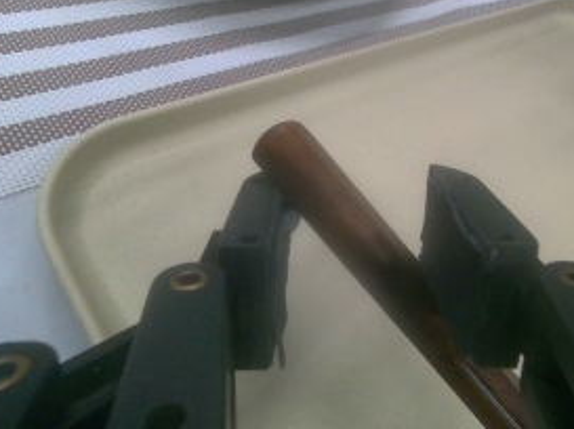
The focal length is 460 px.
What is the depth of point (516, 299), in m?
0.071
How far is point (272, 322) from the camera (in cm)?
7.4
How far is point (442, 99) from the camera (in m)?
0.215
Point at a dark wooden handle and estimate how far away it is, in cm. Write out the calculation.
Pixel: (295, 162)
Endpoints: (375, 297), (416, 261)
Apparent size = sqrt((416 - 375)^2 + (297 - 261)^2) = 55 px
True size ≈ 1.1 cm
Distance from the camera = focal length * true size / apparent size = 460 * 1.1 / 55 = 9.2 cm
